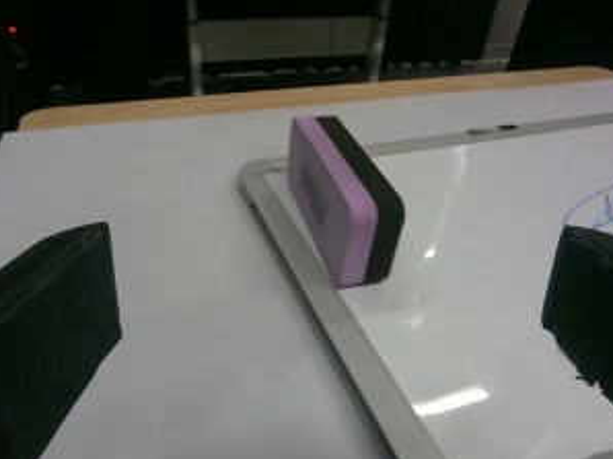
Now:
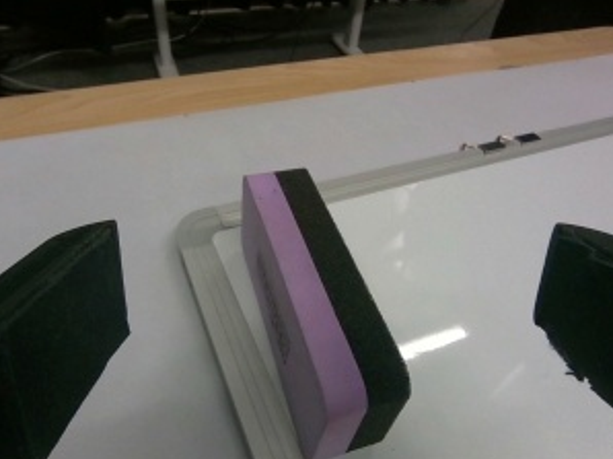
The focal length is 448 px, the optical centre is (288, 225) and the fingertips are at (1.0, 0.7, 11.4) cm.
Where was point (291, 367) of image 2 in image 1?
[326, 224]
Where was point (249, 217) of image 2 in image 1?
[296, 143]
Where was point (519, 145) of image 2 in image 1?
[500, 131]
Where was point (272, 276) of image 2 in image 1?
[315, 173]
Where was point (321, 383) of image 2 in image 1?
[350, 206]
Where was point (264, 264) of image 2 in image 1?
[308, 170]
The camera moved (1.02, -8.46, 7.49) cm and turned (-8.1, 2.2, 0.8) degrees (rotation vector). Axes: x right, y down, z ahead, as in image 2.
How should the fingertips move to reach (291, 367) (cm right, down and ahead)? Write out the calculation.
Match in image 1: (326, 224)
Lens distortion: small
Corrected for the turn = (326, 224) rotated by (8.1, -2.2, -0.8) degrees = (309, 160)
Disparity in y = 160 - 367 = -207 px
Pixels from centre = 160 - 225 = -65 px
Depth = (focal length * move down - pixels from centre * move ahead) / disparity = (448 * (-8.46) - (-65) * 7.49) / (-207) = (-3790.08 - (-486.85)) / (-207) = -3303.23 / (-207) = 16.0 cm
Right of the camera = (x - centre x) * depth / focal length = (291 - 288) * 16.0 / 448 = 0.1 cm
Down from the camera = (y - centre y) * depth / focal length = (367 - 225) * 16.0 / 448 = 5.1 cm
Offset = (right, down, depth) - fingertips = (0.1, 5.1, 16.0) - (1.0, 0.7, 11.4) = (-0.9, 4.4, 4.6) cm
Would the fingertips close on that exact spot? no
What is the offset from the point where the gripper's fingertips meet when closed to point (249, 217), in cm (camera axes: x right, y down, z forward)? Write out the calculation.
Match in image 1: (296, 143)
Lens distortion: small
Corrected for the turn = (296, 143) rotated by (8.1, -2.2, -0.8) degrees = (277, 75)
Disparity in y = 75 - 217 = -142 px
Pixels from centre = 75 - 225 = -150 px
Depth = (focal length * move down - pixels from centre * move ahead) / disparity = (448 * (-8.46) - (-150) * 7.49) / (-142) = (-3790.08 - (-1123.5)) / (-142) = -2666.58 / (-142) = 18.8 cm
Right of the camera = (x - centre x) * depth / focal length = (249 - 288) * 18.8 / 448 = -1.6 cm
Down from the camera = (y - centre y) * depth / focal length = (217 - 225) * 18.8 / 448 = -0.3 cm
Offset = (right, down, depth) - fingertips = (-1.6, -0.3, 18.8) - (1.0, 0.7, 11.4) = (-2.6, -1.0, 7.4) cm
Would the fingertips close on that exact spot? no
